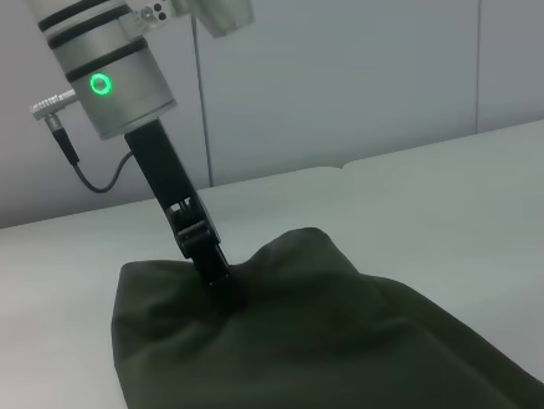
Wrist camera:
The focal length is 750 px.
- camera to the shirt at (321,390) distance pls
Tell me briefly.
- Depth: 47.7 centimeters.
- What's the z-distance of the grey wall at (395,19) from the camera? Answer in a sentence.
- The depth is 93.2 centimeters.
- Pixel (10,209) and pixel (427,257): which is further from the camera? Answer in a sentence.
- My answer is pixel (10,209).
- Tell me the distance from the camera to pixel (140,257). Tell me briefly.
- 70.9 centimeters.
